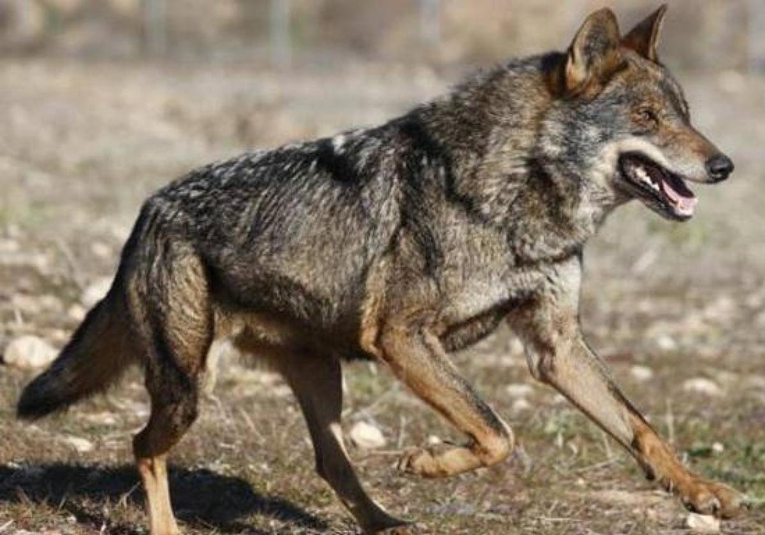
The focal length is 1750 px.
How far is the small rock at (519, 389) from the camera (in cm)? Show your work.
Edges: (505, 390), (534, 389)
Real size ≈ 16.9 cm
Apparent size = √((534 − 505)² + (390 − 389)²) = 29 px
Depth = focal length × real size ÷ apparent size = 1750 × 16.9 ÷ 29 = 1019.8 cm
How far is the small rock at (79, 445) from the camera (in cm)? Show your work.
Edges: (62, 439), (93, 448)
Real size ≈ 15.2 cm
Apparent size = √((93 − 62)² + (448 − 439)²) = 32 px
Depth = focal length × real size ÷ apparent size = 1750 × 15.2 ÷ 32 = 831.2 cm
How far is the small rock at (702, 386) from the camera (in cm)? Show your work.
Edges: (682, 383), (722, 391)
Real size ≈ 25.1 cm
Apparent size = √((722 − 682)² + (391 − 383)²) = 41 px
Depth = focal length × real size ÷ apparent size = 1750 × 25.1 ÷ 41 = 1071.3 cm
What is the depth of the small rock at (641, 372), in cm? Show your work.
Edges: (630, 372), (653, 372)
Real size ≈ 14.5 cm
Apparent size = 653 − 630 = 23 px
Depth = focal length × real size ÷ apparent size = 1750 × 14.5 ÷ 23 = 1103.3 cm
